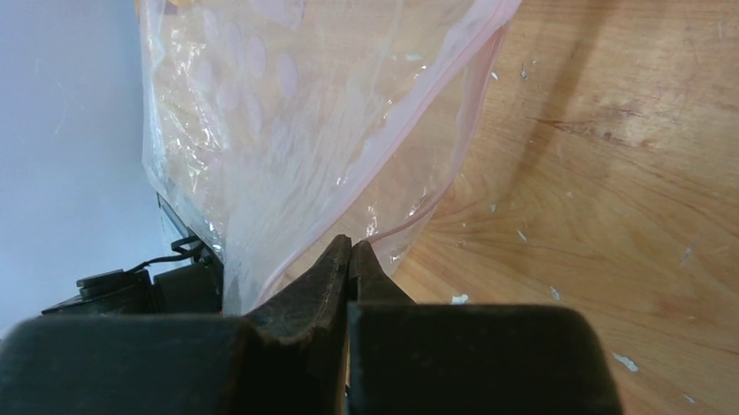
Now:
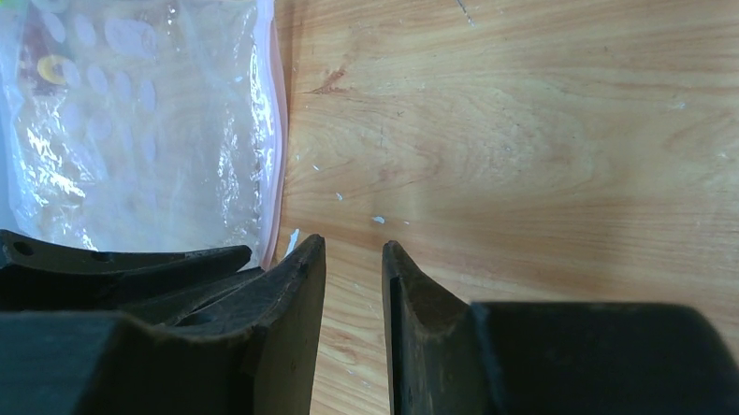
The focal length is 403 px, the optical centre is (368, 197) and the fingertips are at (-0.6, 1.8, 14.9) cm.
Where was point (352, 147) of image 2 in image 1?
[608, 239]
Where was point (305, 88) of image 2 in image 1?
[538, 111]
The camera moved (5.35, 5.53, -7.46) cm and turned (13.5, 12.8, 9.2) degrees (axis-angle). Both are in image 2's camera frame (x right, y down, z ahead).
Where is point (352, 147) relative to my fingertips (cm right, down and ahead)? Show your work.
In image 1: (608, 239)
Lens distortion: small
With the camera's turn undone = (608, 239) rotated by (-13.5, -12.8, -9.2) degrees = (516, 299)
Disparity in x = 516 − 352 = 164 px
Pixels from centre = 516 − 368 = 148 px
Depth = (focal length × move right − pixels from centre × move ahead) ÷ disparity = (403 × 5.35 − 148 × (-7.46)) ÷ 164 = (2156.05 − (-1104.08)) ÷ 164 = 3260.13 ÷ 164 = 19.9 cm
Right of the camera = (x − centre x) × depth ÷ focal length = (352 − 368) × 19.9 ÷ 403 = -0.8 cm
Down from the camera = (y − centre y) × depth ÷ focal length = (147 − 197) × 19.9 ÷ 403 = -2.5 cm
From the fingertips = (right, down, depth) − fingertips = (-0.8, -2.5, 19.9) − (-0.6, 1.8, 14.9) = (-0.2, -4.3, 5.0) cm
Is that point where the fingertips would close? no
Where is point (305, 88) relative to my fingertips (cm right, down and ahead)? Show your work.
In image 1: (538, 111)
Lens distortion: small
With the camera's turn undone = (538, 111) rotated by (-13.5, -12.8, -9.2) degrees = (430, 193)
Disparity in x = 430 − 305 = 125 px
Pixels from centre = 430 − 368 = 62 px
Depth = (focal length × move right − pixels from centre × move ahead) ÷ disparity = (403 × 5.35 − 62 × (-7.46)) ÷ 125 = (2156.05 − (-462.52)) ÷ 125 = 2618.57 ÷ 125 = 20.9 cm
Right of the camera = (x − centre x) × depth ÷ focal length = (305 − 368) × 20.9 ÷ 403 = -3.3 cm
Down from the camera = (y − centre y) × depth ÷ focal length = (88 − 197) × 20.9 ÷ 403 = -5.7 cm
From the fingertips = (right, down, depth) − fingertips = (-3.3, -5.7, 20.9) − (-0.6, 1.8, 14.9) = (-2.7, -7.5, 6.0) cm
Is that point where the fingertips would close? no
